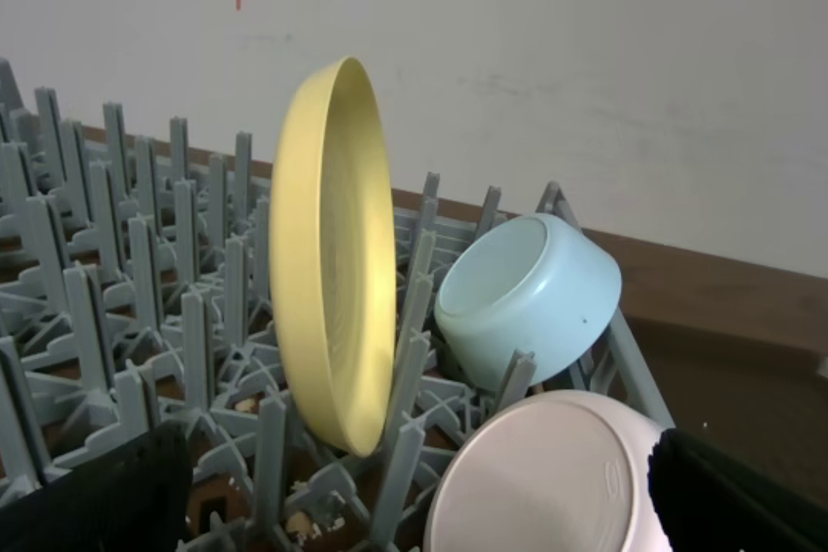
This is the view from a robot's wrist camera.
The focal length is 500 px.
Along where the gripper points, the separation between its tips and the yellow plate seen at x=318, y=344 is 0.07 meters.
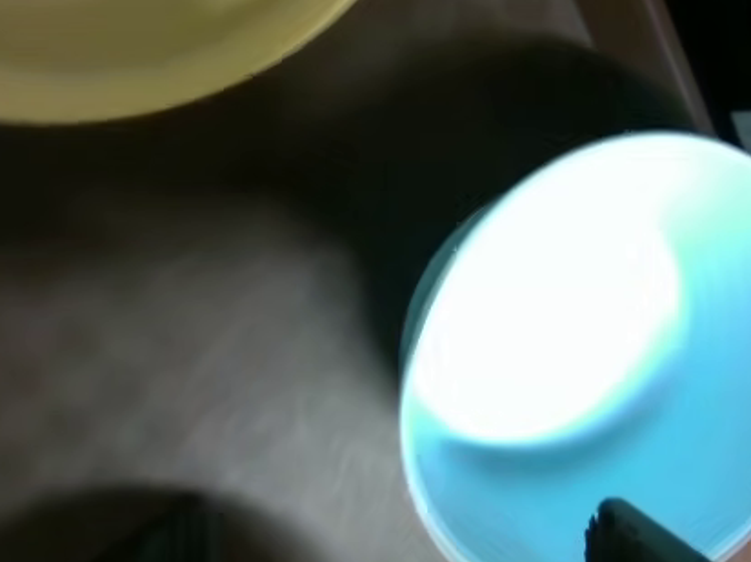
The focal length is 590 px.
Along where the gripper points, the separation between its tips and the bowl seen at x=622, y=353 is 0.10 meters.
